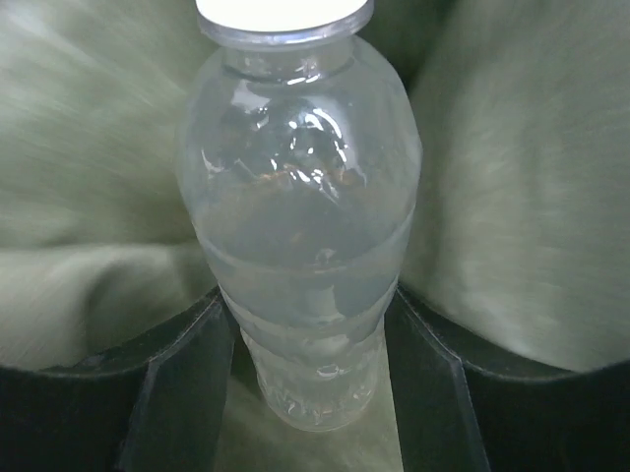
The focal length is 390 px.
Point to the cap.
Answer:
(285,12)

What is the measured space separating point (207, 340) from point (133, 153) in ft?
0.30

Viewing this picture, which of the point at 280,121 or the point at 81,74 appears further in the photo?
the point at 81,74

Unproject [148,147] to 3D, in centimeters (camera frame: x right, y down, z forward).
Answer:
(-6.3, -3.5, 14.5)

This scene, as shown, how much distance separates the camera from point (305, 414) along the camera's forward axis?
0.16 m

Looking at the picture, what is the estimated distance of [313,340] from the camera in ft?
0.41

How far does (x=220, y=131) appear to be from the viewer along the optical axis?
0.10m

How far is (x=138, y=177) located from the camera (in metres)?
0.15

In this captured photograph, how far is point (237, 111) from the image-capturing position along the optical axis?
0.311 feet

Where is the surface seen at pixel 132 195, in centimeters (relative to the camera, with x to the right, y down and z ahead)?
(-7.1, -1.7, 14.9)

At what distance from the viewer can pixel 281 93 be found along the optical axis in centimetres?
9.2

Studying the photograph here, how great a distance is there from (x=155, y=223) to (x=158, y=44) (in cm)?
6.6

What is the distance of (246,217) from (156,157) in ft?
0.22

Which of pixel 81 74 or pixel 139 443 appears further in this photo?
pixel 81 74

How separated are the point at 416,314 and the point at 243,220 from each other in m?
0.05

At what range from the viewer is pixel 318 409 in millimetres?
160

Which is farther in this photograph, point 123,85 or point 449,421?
point 123,85

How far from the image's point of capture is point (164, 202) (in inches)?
6.06
